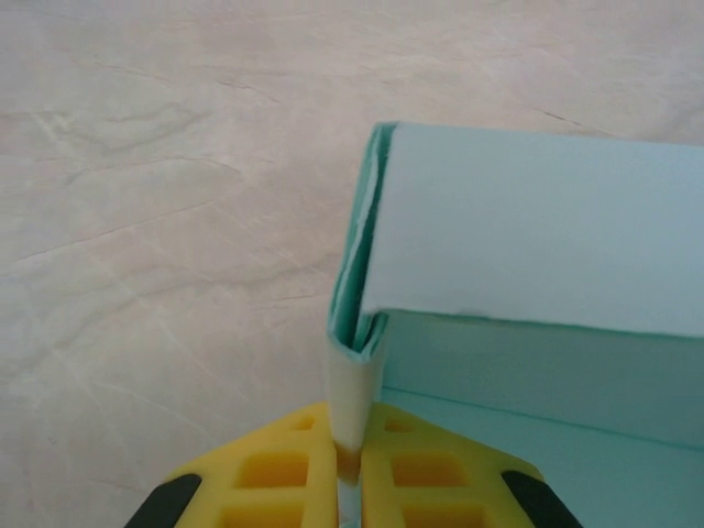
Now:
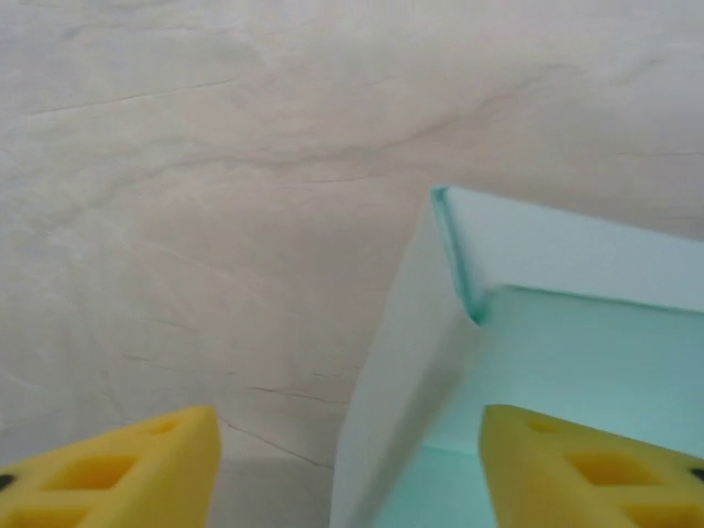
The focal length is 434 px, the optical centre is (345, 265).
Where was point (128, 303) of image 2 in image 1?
[76, 459]
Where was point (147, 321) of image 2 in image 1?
[93, 482]
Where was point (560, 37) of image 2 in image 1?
[565, 106]
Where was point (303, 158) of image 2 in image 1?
[278, 273]
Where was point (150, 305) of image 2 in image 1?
[99, 460]
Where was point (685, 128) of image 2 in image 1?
out of view
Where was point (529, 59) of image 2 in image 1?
[532, 133]
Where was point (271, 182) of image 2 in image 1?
[242, 303]
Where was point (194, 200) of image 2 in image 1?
[160, 332]
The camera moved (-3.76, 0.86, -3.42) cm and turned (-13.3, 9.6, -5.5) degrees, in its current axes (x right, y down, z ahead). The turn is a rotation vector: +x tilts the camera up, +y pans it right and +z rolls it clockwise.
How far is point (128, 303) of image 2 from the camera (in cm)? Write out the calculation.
Same point in image 1: (76, 459)
Lens distortion: small
Without the rotation = (76, 459) rotated by (13.3, -9.6, 5.5) degrees = (-27, 334)
Parallax in x = -27 - 128 = -155 px
Pixels from centre = -27 - 345 = -372 px
Depth = (focal length * move right - pixels from centre * move ahead) / parallax = (434 * (-3.76) - (-372) * (-3.42)) / (-155) = (-1631.84 - 1272.24) / (-155) = -2904.08 / (-155) = 18.7 cm
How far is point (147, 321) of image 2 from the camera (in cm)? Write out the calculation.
Same point in image 1: (93, 482)
Lens distortion: small
Without the rotation = (93, 482) rotated by (13.3, -9.6, 5.5) degrees = (-5, 357)
Parallax in x = -5 - 147 = -152 px
Pixels from centre = -5 - 345 = -350 px
Depth = (focal length * move right - pixels from centre * move ahead) / parallax = (434 * (-3.76) - (-350) * (-3.42)) / (-152) = (-1631.84 - 1197) / (-152) = -2828.84 / (-152) = 18.6 cm
